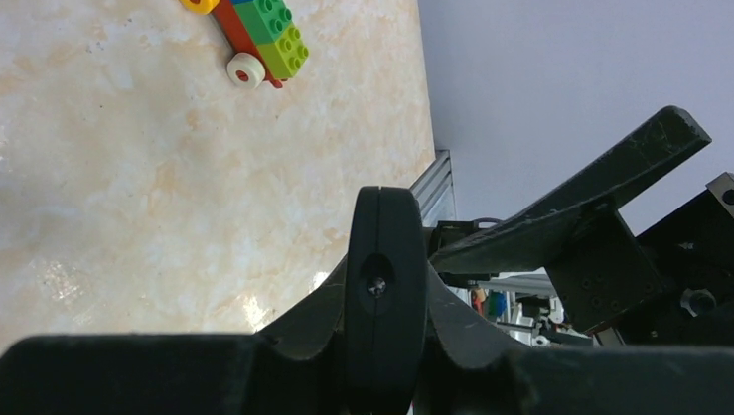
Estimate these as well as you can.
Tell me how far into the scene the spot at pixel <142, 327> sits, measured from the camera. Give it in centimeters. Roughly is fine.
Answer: 29 cm
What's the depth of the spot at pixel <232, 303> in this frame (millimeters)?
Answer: 357 mm
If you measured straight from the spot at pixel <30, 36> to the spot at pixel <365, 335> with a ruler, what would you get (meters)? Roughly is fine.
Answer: 0.25 m
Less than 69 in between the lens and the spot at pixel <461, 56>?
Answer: Yes
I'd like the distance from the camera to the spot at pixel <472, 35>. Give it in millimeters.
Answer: 748 mm
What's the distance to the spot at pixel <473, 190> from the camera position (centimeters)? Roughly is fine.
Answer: 88 cm
